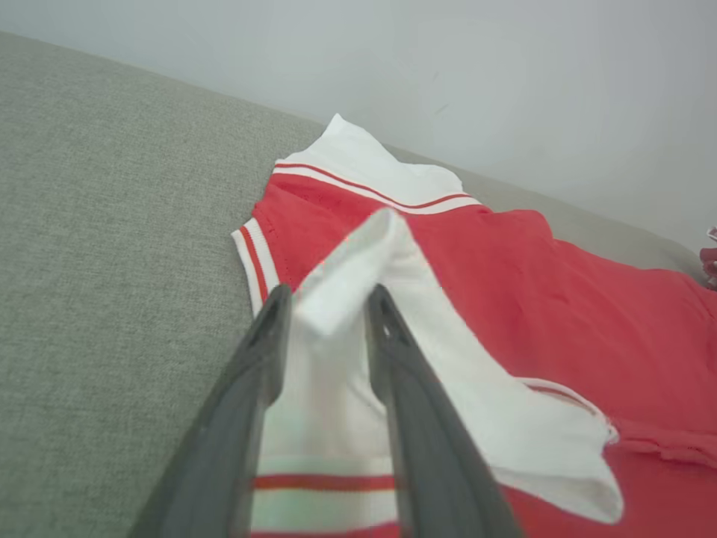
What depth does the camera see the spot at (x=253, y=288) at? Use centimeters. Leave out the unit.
16.8
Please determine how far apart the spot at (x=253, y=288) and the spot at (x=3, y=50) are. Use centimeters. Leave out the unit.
25.5
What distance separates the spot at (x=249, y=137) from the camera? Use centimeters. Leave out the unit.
26.7
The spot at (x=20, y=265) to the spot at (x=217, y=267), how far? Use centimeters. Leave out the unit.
7.9
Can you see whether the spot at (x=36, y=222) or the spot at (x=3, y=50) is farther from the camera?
spot at (x=3, y=50)
